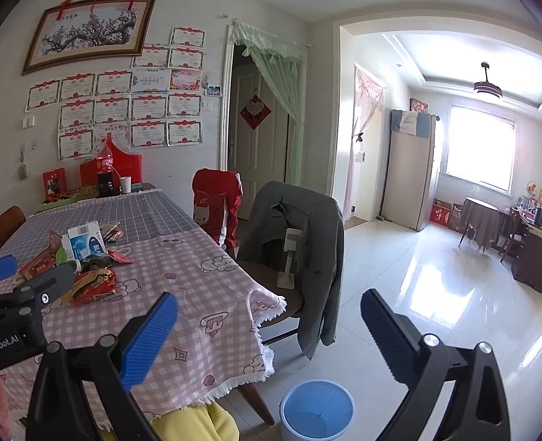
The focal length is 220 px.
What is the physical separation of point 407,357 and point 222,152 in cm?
184.6

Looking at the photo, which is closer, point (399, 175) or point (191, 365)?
point (191, 365)

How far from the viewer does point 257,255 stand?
3.628 ft

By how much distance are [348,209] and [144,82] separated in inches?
95.27

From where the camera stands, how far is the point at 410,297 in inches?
56.48

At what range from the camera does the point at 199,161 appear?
163.9cm

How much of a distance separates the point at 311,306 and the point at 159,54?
182.8 cm

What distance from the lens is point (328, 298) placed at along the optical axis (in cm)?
77.3

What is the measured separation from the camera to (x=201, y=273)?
0.42 m

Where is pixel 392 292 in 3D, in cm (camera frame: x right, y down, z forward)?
(96.3, 55.7, 151.6)

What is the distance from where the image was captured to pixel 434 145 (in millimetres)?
2459

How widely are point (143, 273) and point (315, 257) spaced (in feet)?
1.85

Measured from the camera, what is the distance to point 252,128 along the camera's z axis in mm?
2486

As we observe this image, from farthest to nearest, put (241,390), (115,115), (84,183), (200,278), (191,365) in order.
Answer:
(115,115), (84,183), (241,390), (200,278), (191,365)

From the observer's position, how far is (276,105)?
225.6cm

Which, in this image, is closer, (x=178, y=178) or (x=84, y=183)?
(x=84, y=183)

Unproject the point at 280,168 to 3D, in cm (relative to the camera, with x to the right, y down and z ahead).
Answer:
(10.2, -58.0, 246.2)

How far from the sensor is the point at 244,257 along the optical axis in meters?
1.12

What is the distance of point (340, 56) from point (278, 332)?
2421mm

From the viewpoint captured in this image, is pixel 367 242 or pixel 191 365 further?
pixel 367 242

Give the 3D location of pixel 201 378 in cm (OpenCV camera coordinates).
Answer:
(-12.6, 28.7, 31.9)

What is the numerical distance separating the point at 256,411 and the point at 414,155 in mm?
3453

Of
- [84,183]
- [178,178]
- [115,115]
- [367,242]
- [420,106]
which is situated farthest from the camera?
[420,106]
